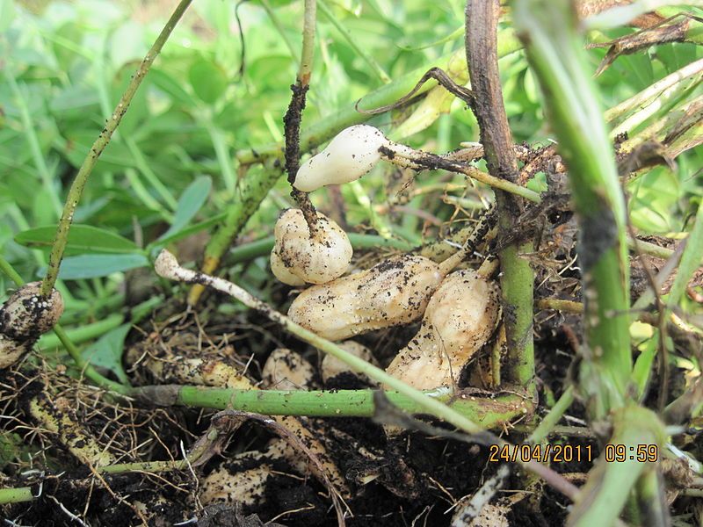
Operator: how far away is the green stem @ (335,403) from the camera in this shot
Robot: around 21.1cm
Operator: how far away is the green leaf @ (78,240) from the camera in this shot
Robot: around 27.2cm
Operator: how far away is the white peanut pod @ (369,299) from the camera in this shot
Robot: around 22.8cm
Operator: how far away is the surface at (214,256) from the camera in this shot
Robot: around 27.6cm
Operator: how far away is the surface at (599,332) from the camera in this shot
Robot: around 16.7cm
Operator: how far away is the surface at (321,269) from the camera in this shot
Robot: around 22.8cm
